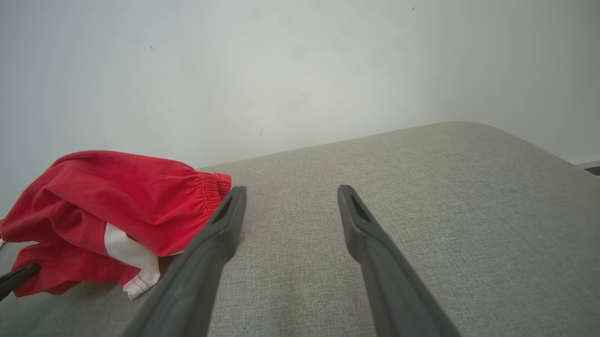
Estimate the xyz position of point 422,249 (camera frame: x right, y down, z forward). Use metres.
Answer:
(0.104, 0.071, 0.194)

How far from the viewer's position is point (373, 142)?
391 mm

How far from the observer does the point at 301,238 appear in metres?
0.228

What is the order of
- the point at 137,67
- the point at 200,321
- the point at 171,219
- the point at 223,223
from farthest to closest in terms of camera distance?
the point at 137,67 > the point at 171,219 > the point at 223,223 > the point at 200,321

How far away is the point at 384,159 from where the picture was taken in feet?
1.077

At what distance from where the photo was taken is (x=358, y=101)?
1.753 feet

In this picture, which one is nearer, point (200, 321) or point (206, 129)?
point (200, 321)

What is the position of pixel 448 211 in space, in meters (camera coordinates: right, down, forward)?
(0.147, 0.044, 0.223)

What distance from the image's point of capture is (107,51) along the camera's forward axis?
1.593 ft

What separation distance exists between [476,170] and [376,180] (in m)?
0.120

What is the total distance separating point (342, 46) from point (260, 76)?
0.619 feet

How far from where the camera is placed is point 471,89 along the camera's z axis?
20.32 inches

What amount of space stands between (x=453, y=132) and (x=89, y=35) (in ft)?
2.461

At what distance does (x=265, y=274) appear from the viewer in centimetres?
20.0

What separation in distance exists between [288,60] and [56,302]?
512mm

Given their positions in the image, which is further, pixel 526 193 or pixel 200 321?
pixel 526 193

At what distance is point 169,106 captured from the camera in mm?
540

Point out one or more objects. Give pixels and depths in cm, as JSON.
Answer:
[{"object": "garment", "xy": [117, 201], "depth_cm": 19.0}]
